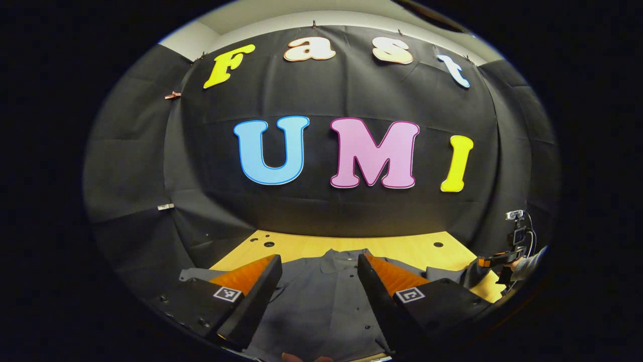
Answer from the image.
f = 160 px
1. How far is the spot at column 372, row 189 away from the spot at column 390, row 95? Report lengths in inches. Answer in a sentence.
The actual distance between the spot at column 372, row 189 and the spot at column 390, row 95 is close to 17.8 inches.
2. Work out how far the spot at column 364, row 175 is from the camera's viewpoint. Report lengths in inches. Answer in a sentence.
The distance from the camera to the spot at column 364, row 175 is 24.7 inches.
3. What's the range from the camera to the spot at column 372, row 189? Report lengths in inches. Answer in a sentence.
The spot at column 372, row 189 is at a depth of 25.4 inches.
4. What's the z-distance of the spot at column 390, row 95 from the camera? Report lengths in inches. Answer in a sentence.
Judging by eye, the spot at column 390, row 95 is 20.0 inches from the camera.
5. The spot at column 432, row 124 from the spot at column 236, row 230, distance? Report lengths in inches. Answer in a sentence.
Measured point to point, the spot at column 432, row 124 and the spot at column 236, row 230 are 45.9 inches apart.
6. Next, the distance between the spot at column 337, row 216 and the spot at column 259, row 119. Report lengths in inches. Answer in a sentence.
In the real scene, the spot at column 337, row 216 and the spot at column 259, row 119 are separated by 23.6 inches, point to point.
